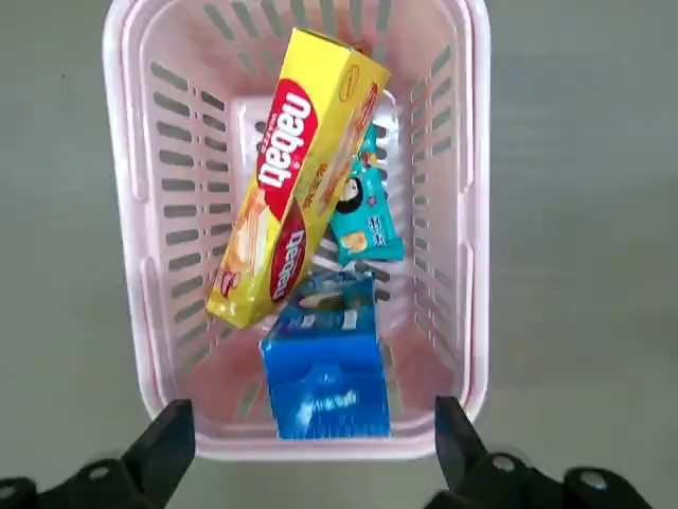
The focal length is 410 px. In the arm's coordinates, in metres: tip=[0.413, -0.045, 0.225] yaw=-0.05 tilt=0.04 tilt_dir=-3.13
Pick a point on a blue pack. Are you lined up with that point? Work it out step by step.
Blue pack: pixel (321, 354)
Spot straight below the gripper: (327, 356)
Gap right in the picture ≈ -0.003 m
Gap up in the picture ≈ 0.001 m
Picture right, in the arm's axes = (cos(yaw), sin(yaw)) = (cos(-0.05), sin(-0.05)) = (0.999, -0.050)
Picture up, in the arm's axes = (-sin(yaw), cos(yaw)) = (0.050, 0.999)
Move = gap right · picture right + gap up · picture up = -0.003 · (0.999, -0.050) + 0.001 · (0.050, 0.999) = (-0.003, 0.001) m
New position = tip + move = (0.413, -0.045) + (-0.003, 0.001) = (0.410, -0.044) m
Length of the move = √((-0.003)² + 0.001²) = 0.003 m
Lined up (within 0.02 m)? 0.003 < 0.02, so yes
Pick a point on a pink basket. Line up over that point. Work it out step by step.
Pink basket: pixel (192, 66)
Spot straight below the gripper: (327, 356)
Gap right in the picture ≈ -0.098 m
Gap up in the picture ≈ 0.168 m
Picture right, in the arm's axes = (cos(yaw), sin(yaw)) = (cos(-0.05), sin(-0.05)) = (0.999, -0.050)
Picture up, in the arm's axes = (-sin(yaw), cos(yaw)) = (0.050, 0.999)
Move = gap right · picture right + gap up · picture up = -0.098 · (0.999, -0.050) + 0.168 · (0.050, 0.999) = (-0.090, 0.173) m
New position = tip + move = (0.413, -0.045) + (-0.090, 0.173) = (0.323, 0.128) m
Length of the move = √((-0.090)² + 0.173²) = 0.195 m
Lined up before moving (within 0.02 m)? 0.195 ≥ 0.02, so no
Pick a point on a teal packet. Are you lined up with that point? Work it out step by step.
Teal packet: pixel (361, 222)
Spot straight below the gripper: (327, 356)
Gap right in the picture ≈ 0.018 m
Gap up in the picture ≈ 0.060 m
Picture right, in the arm's axes = (cos(yaw), sin(yaw)) = (cos(-0.05), sin(-0.05)) = (0.999, -0.050)
Picture up, in the arm's axes = (-sin(yaw), cos(yaw)) = (0.050, 0.999)
Move = gap right · picture right + gap up · picture up = 0.018 · (0.999, -0.050) + 0.060 · (0.050, 0.999) = (0.021, 0.059) m
New position = tip + move = (0.413, -0.045) + (0.021, 0.059) = (0.434, 0.014) m
Length of the move = √(0.021² + 0.059²) = 0.063 m
Lined up (within 0.02 m)? 0.063 ≥ 0.02, so no
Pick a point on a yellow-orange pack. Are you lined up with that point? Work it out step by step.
Yellow-orange pack: pixel (328, 90)
Spot straight below the gripper: (327, 356)
Gap right in the picture ≈ -0.002 m
Gap up in the picture ≈ 0.138 m
Picture right, in the arm's axes = (cos(yaw), sin(yaw)) = (cos(-0.05), sin(-0.05)) = (0.999, -0.050)
Picture up, in the arm's axes = (-sin(yaw), cos(yaw)) = (0.050, 0.999)
Move = gap right · picture right + gap up · picture up = -0.002 · (0.999, -0.050) + 0.138 · (0.050, 0.999) = (0.005, 0.138) m
New position = tip + move = (0.413, -0.045) + (0.005, 0.138) = (0.418, 0.093) m
Length of the move = √(0.005² + 0.138²) = 0.138 m
Lined up (within 0.02 m)? 0.138 ≥ 0.02, so no
